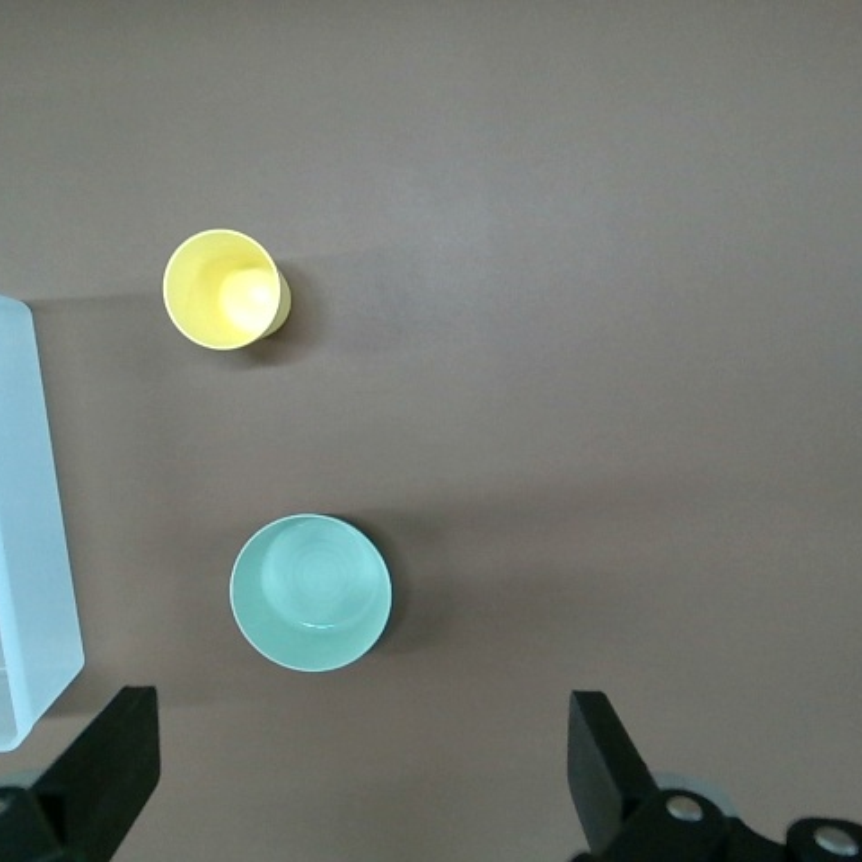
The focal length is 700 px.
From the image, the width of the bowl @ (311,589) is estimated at 4.8 inches.
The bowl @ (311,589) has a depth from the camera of 21.9 inches.
